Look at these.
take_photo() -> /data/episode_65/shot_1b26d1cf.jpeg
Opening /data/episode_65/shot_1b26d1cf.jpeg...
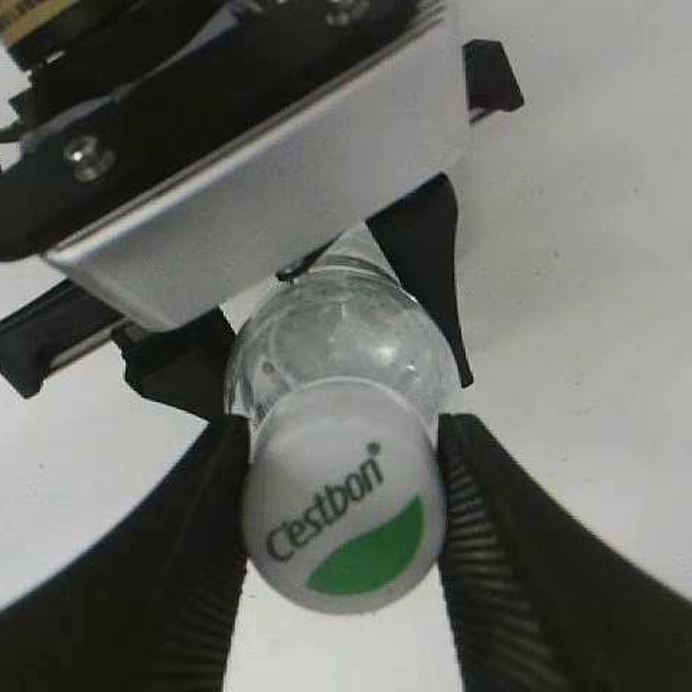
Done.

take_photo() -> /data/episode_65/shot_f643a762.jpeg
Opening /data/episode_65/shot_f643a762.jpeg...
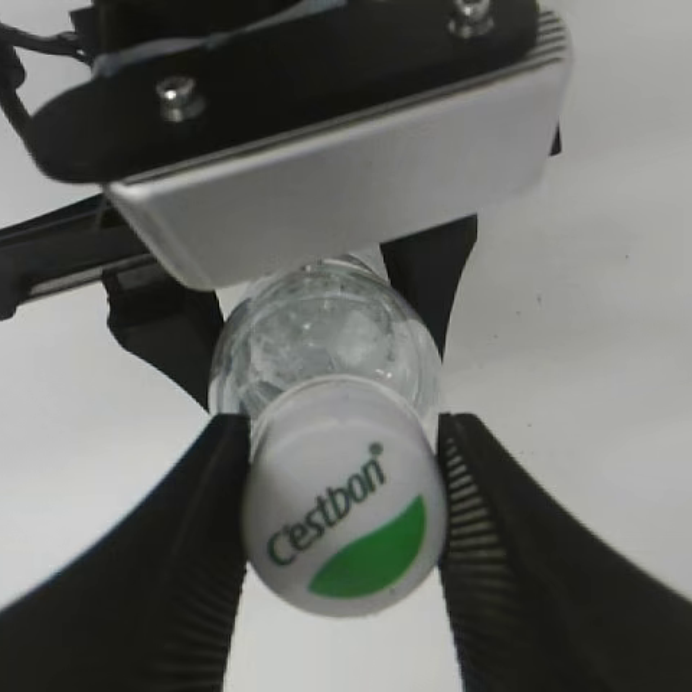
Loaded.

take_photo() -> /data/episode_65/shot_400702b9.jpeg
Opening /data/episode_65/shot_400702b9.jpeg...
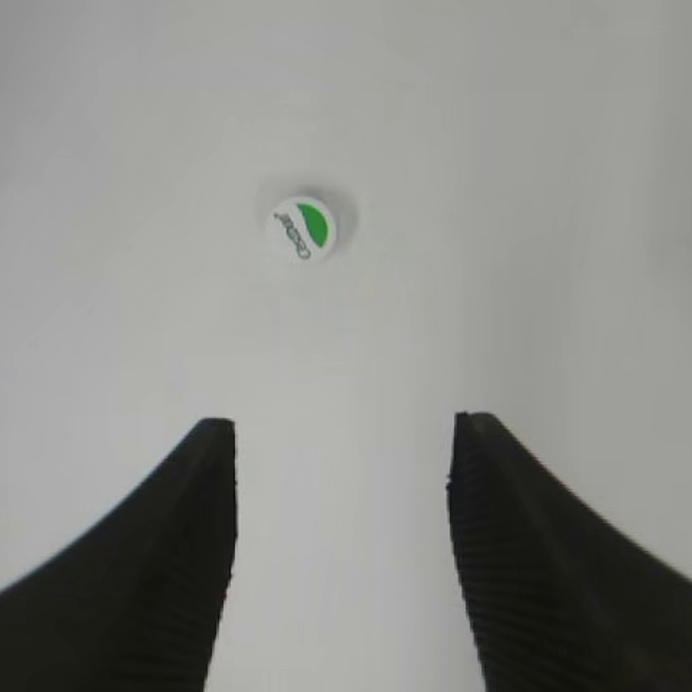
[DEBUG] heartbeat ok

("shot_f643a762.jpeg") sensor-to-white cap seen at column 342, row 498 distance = 4 in
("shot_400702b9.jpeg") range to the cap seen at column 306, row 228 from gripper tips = 7 in
